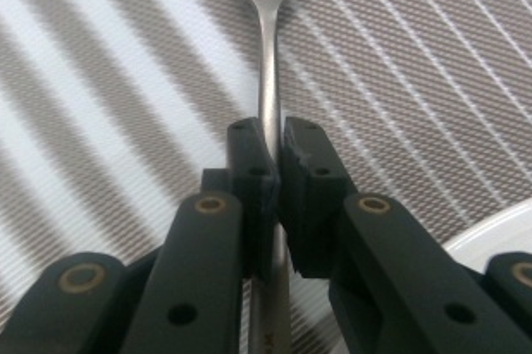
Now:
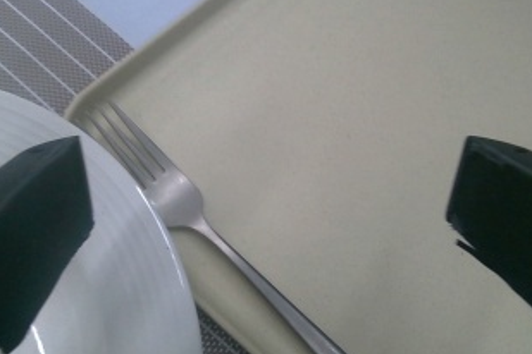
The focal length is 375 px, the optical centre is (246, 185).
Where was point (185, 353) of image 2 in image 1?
out of view
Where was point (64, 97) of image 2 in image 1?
out of view
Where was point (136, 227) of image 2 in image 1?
out of view
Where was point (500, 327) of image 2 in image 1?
out of view
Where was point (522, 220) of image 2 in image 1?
on the gripper
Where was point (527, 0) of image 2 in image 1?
out of view
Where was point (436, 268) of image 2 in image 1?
out of view
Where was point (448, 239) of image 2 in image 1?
out of view
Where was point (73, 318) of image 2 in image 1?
out of view
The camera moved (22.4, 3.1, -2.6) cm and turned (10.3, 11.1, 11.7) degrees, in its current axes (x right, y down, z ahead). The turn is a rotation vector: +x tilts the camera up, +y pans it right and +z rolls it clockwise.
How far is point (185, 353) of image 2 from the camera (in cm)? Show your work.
Same point in image 1: out of view, so can't triangulate
Estimated depth ≈ 12.0 cm
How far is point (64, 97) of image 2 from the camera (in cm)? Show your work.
Same point in image 1: out of view, so can't triangulate
Estimated depth ≈ 17.8 cm
